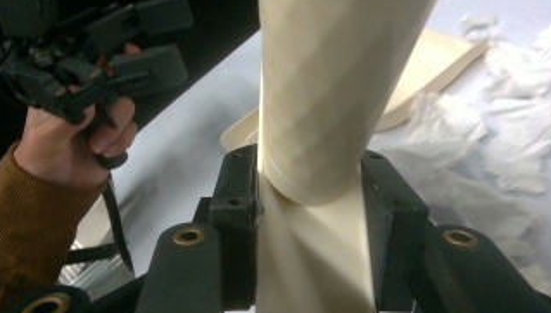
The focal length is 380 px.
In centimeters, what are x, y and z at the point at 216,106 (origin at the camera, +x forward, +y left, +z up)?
(39.2, 6.1, 5.2)

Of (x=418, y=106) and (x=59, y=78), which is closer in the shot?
(x=59, y=78)

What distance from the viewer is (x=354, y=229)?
86mm

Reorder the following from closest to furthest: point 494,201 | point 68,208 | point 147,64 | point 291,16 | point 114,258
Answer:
point 291,16 < point 494,201 < point 147,64 < point 68,208 < point 114,258

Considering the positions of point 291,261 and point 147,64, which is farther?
point 147,64

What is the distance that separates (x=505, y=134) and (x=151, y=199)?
0.949ft

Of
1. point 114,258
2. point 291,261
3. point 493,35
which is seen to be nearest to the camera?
point 291,261

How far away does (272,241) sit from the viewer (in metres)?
0.08

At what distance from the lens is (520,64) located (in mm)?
237

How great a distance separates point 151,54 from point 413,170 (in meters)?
0.17

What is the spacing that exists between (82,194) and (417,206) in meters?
0.29

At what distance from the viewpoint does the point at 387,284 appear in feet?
0.26

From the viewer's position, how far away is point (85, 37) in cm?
26.5

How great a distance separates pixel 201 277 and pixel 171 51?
0.18 m

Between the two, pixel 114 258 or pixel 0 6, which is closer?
pixel 0 6

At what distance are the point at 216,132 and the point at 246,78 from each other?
71mm

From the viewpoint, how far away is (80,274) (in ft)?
4.29

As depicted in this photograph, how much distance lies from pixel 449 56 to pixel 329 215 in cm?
23.0

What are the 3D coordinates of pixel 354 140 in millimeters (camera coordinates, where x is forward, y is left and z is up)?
(70, -15, 3)

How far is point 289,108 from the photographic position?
64 millimetres

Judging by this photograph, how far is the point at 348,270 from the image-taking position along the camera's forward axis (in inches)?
3.13

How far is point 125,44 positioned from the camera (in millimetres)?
288

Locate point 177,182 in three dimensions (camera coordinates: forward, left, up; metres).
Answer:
(0.349, 0.092, -0.024)
